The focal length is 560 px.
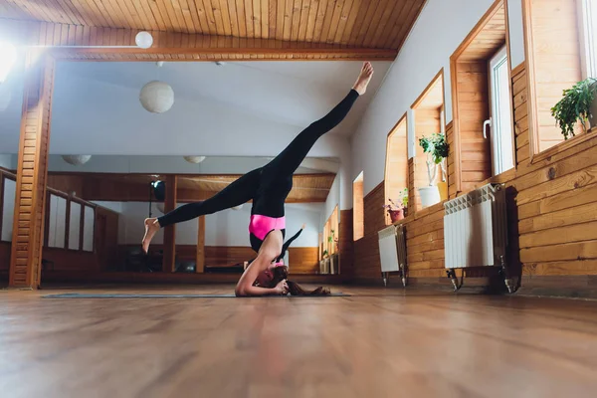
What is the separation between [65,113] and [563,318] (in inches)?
410

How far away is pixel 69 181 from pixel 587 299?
41.4 feet

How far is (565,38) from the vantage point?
3420mm

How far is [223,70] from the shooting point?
30.1ft

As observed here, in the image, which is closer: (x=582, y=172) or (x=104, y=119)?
(x=582, y=172)

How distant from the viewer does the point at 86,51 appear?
7320 mm

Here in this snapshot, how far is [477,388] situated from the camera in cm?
54

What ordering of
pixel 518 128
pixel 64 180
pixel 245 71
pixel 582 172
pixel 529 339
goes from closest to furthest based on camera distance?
1. pixel 529 339
2. pixel 582 172
3. pixel 518 128
4. pixel 245 71
5. pixel 64 180

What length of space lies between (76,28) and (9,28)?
32.6 inches

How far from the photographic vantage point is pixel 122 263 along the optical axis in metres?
14.1

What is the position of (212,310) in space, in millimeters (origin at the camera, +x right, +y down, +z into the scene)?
(-321, 418, 2098)

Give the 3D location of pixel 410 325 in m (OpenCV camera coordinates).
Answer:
(0.27, 0.31, 1.36)

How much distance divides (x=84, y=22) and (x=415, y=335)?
282 inches

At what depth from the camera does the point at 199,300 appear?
314cm

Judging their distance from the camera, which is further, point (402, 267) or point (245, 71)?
point (245, 71)

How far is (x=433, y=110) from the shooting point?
6254 mm

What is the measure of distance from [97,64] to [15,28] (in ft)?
9.61

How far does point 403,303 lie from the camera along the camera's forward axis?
8.42ft

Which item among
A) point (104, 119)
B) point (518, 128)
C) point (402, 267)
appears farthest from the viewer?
point (104, 119)

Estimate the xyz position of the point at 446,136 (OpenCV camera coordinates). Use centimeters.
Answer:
(135, -57, 512)

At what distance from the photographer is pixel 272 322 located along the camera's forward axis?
58.3 inches

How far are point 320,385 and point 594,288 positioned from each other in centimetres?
263

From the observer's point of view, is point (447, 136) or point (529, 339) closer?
point (529, 339)
